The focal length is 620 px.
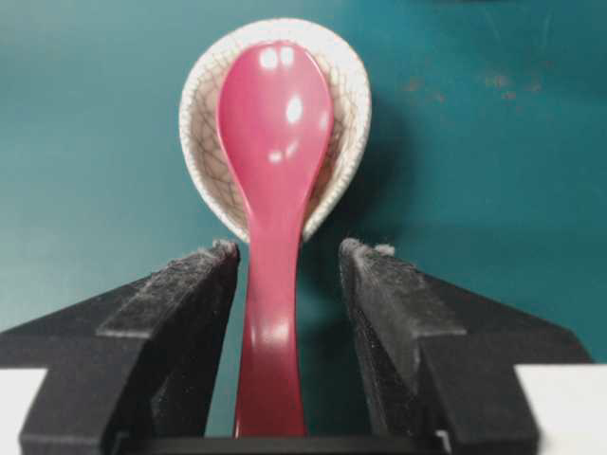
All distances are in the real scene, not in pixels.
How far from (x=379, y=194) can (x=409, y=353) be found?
0.376 feet

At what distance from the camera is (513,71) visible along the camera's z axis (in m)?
0.229

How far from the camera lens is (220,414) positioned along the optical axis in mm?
178

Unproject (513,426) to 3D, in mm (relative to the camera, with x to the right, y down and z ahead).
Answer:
(27, 24, 76)

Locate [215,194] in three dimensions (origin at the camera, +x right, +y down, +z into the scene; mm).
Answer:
(-26, -13, 189)

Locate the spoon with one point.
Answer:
(275, 190)

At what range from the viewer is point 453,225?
200 millimetres

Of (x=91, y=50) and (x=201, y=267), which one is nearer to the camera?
(x=201, y=267)

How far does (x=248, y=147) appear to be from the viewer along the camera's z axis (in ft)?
0.654

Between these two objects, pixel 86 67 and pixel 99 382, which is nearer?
pixel 99 382

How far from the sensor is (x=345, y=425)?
0.172 metres

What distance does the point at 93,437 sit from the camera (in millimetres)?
76

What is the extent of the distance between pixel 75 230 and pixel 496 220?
141mm

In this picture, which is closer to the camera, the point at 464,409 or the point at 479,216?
the point at 464,409

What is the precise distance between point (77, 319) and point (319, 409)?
9.8 cm

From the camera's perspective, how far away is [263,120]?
0.204 metres

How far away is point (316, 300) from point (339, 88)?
0.234ft

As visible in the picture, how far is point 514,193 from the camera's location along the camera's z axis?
203 millimetres
